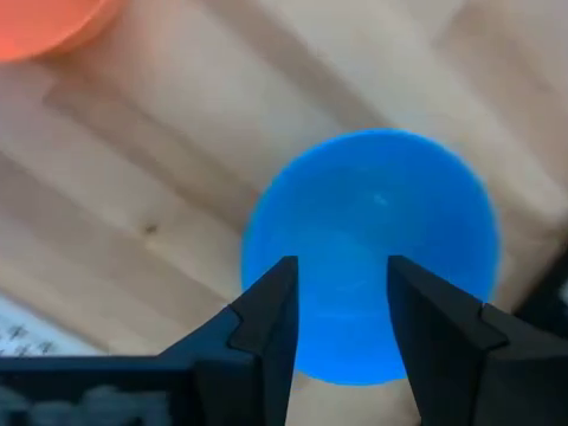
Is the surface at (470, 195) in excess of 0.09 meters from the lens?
yes
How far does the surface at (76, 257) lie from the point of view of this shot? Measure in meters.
0.203 meters from the camera.
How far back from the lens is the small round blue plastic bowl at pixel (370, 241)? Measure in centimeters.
It's 21.5 centimeters away.
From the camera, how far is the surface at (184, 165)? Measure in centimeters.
I'd say 19.9 centimeters.
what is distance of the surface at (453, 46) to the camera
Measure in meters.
Roughly 0.201 meters.
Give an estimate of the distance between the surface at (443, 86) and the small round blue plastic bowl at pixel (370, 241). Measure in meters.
Roughly 0.094 meters.
